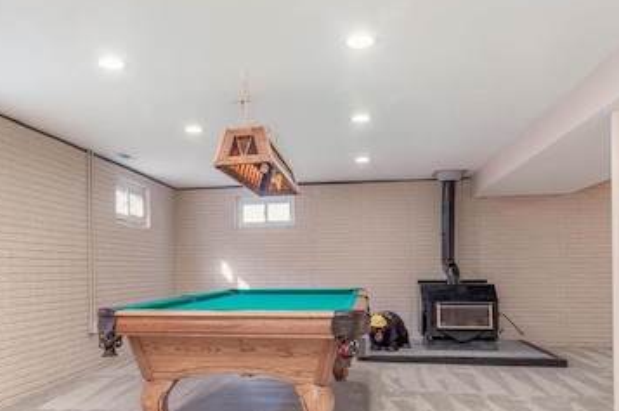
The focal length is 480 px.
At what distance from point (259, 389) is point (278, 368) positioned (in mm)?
1891

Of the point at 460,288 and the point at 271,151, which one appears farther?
the point at 460,288

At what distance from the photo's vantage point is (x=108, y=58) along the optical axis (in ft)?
10.0

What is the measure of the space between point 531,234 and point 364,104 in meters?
4.34

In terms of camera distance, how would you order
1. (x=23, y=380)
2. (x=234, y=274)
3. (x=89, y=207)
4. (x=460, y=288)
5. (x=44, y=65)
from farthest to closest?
(x=234, y=274)
(x=460, y=288)
(x=89, y=207)
(x=23, y=380)
(x=44, y=65)

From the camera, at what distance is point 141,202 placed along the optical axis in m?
6.75

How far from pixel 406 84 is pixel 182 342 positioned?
2.41 m

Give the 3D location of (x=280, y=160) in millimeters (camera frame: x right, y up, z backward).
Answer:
(-235, 317, -3649)

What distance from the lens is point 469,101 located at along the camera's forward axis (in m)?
4.15

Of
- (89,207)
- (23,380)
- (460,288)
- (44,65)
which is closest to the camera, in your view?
(44,65)

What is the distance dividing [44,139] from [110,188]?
126 centimetres

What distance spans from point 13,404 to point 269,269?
4.26 meters

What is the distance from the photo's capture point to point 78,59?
3.05 m

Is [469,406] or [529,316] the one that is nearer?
[469,406]

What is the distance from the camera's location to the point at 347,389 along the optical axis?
14.5ft

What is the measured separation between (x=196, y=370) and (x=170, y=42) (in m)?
1.95

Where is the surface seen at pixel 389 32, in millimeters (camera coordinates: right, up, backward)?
(429, 948, -2896)

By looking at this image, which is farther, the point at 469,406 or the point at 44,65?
the point at 469,406

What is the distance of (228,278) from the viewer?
754cm

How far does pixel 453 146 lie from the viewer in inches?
222

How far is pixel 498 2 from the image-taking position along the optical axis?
2.64m

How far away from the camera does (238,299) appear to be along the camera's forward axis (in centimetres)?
447

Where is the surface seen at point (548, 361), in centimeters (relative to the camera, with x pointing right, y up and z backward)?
(267, -179, -551)
